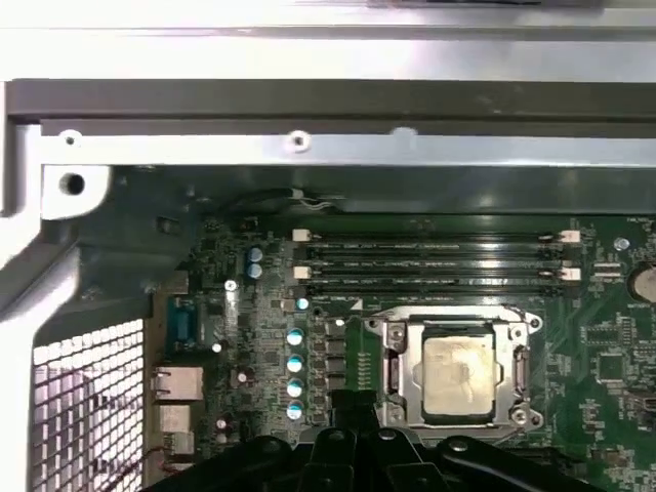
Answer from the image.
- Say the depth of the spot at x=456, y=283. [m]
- about 0.234 metres
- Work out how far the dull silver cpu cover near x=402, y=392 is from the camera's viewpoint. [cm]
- about 22.7 centimetres
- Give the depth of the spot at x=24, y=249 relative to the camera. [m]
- about 0.091 metres
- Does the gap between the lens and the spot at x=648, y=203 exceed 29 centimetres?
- no
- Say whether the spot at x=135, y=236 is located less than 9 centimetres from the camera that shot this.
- no
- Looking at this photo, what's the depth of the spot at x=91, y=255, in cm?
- about 11.1 centimetres
